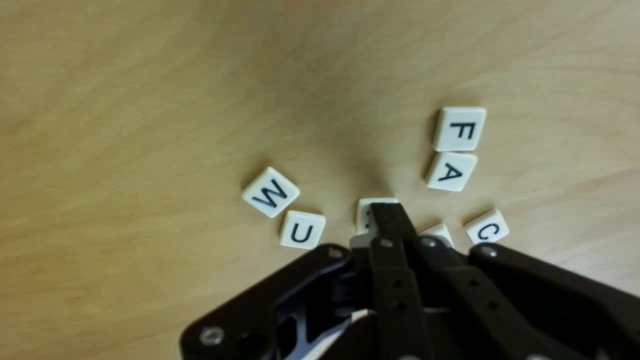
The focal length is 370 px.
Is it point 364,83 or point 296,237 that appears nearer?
point 364,83

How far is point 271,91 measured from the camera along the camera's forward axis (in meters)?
0.136

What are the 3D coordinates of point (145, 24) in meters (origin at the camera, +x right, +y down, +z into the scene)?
(-0.057, -0.051, 0.119)

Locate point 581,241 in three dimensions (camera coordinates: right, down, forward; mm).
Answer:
(147, 33, 208)

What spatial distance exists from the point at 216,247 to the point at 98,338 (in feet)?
0.296

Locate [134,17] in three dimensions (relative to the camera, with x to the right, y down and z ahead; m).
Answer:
(-0.060, -0.053, 0.117)

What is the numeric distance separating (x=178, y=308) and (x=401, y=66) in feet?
0.529

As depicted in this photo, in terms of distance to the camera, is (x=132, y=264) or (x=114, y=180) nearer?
(x=114, y=180)

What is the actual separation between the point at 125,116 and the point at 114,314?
11.2 centimetres

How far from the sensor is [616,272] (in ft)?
0.751

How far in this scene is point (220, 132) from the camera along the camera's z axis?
0.467 feet

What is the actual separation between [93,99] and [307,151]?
0.079 meters

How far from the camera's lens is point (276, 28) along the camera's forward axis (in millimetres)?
125

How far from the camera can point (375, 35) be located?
131 mm

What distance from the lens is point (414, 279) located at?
100 mm

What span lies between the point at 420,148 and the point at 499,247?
0.055 m

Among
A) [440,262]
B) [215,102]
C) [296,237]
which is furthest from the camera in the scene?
[296,237]

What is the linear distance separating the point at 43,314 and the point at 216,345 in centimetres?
15.3

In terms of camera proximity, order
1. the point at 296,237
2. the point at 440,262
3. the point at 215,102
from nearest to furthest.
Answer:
the point at 440,262, the point at 215,102, the point at 296,237

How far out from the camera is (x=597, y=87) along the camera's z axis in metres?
0.155

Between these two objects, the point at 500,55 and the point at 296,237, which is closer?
the point at 500,55

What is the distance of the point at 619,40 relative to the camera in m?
0.145

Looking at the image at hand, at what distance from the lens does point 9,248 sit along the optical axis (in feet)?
0.516
